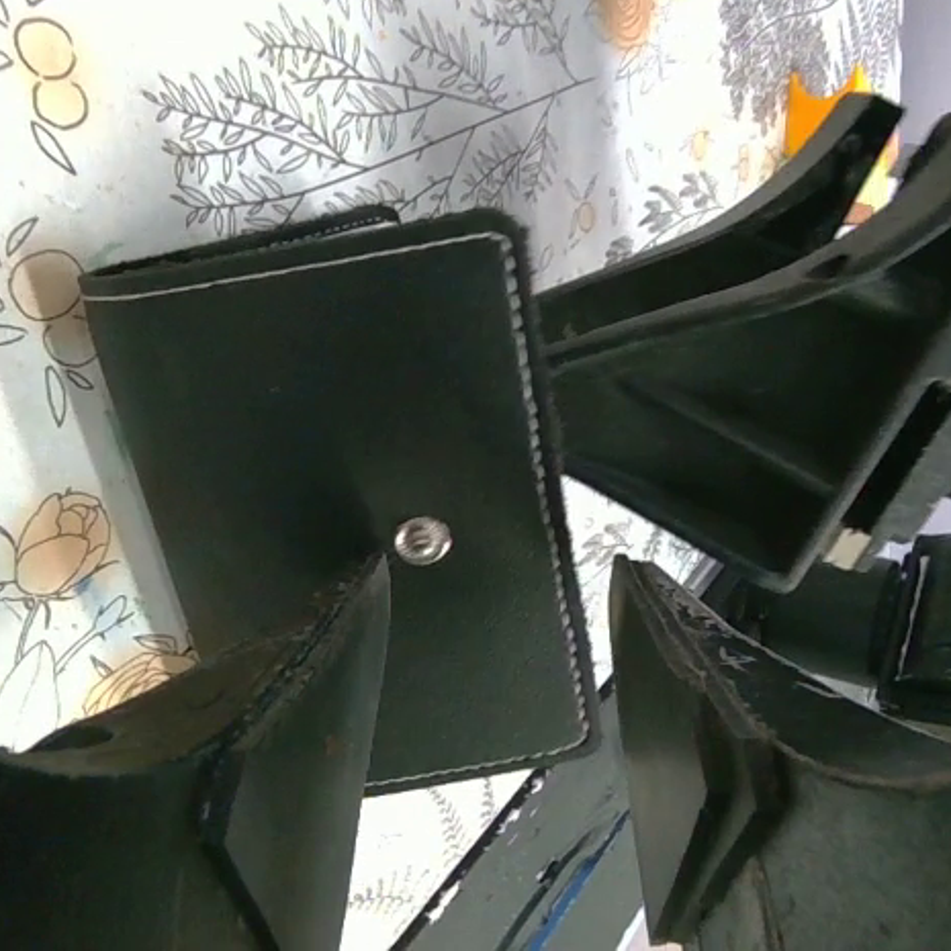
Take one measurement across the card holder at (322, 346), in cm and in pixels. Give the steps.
Real size ~ 6.9 cm
Opposite edges: (159, 540), (560, 467)
Size in pixels = sqrt((560 - 159)**2 + (540 - 467)**2) = 408 px
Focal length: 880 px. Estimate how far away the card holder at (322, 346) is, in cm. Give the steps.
Distance from the camera = focal length * real size / size in pixels = 880 * 6.9 / 408 = 14.9 cm
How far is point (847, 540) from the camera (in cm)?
18.9
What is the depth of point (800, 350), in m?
0.177
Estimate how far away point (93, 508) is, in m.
0.155
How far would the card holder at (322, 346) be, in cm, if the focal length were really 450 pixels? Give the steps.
Distance from the camera = focal length * real size / size in pixels = 450 * 6.9 / 408 = 7.6 cm
